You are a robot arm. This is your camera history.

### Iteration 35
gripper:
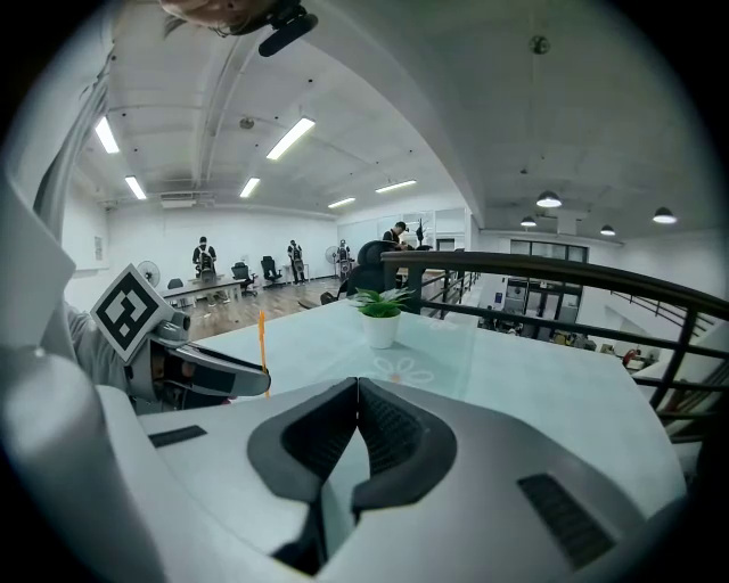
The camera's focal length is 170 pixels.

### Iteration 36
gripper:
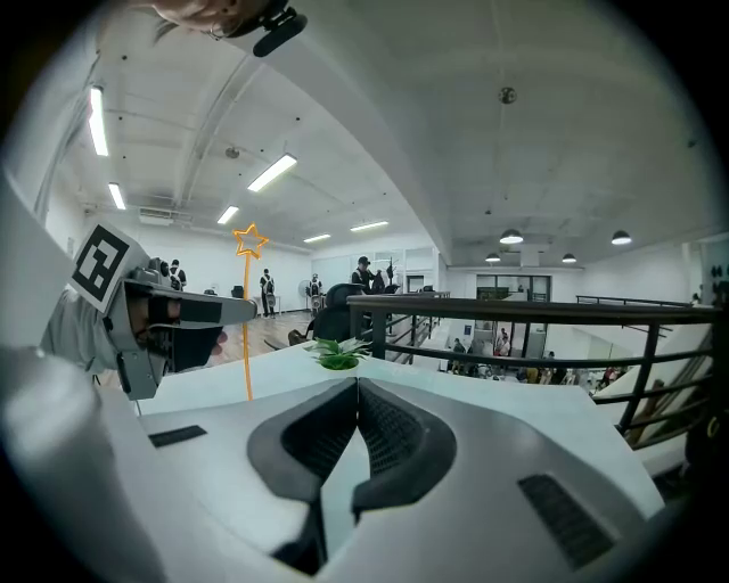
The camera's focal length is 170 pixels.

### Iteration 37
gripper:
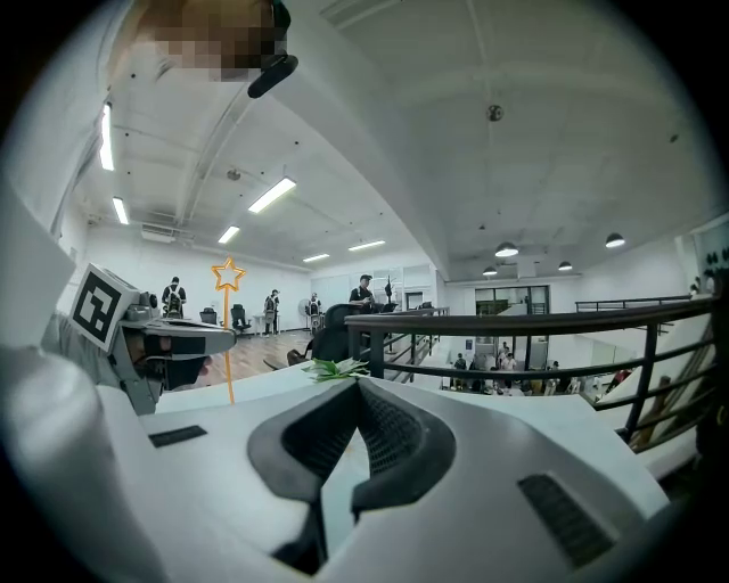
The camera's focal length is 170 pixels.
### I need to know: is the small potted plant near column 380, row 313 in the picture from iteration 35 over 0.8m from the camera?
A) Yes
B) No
B

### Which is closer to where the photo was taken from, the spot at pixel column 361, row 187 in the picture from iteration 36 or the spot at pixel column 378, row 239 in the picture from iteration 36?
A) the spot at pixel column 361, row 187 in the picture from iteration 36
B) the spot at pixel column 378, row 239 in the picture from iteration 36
A

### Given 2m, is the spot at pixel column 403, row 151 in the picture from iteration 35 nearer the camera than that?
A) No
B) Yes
A

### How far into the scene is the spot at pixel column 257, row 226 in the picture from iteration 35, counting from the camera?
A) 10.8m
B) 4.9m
B

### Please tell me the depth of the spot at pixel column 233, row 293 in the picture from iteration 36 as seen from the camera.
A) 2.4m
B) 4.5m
B

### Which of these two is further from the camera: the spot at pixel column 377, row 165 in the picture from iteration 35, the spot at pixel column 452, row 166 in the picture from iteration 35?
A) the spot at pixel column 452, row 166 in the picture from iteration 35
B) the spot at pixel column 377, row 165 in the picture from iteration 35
B

